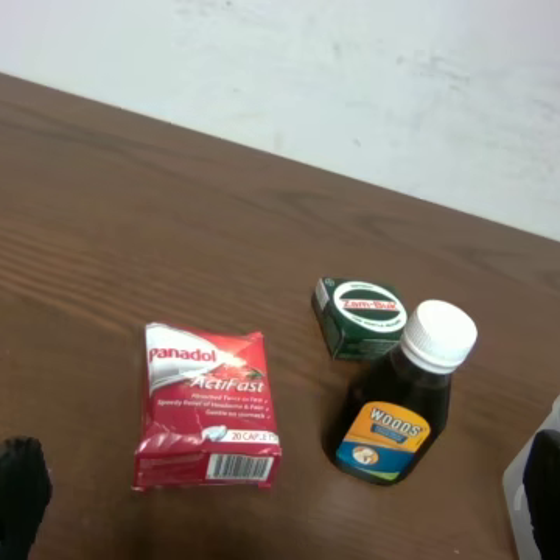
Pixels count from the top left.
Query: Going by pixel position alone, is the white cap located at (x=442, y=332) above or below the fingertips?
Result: above
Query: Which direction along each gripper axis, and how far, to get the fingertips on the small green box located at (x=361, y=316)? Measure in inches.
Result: right by 2.4 in, down by 4.2 in and forward by 9.4 in
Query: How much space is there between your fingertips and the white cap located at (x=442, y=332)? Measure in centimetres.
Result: 14.9 cm
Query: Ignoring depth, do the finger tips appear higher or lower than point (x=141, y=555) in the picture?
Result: higher
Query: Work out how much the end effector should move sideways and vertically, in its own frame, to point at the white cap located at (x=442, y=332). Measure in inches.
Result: right by 3.0 in and down by 1.8 in
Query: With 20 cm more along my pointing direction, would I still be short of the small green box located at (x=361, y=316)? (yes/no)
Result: yes
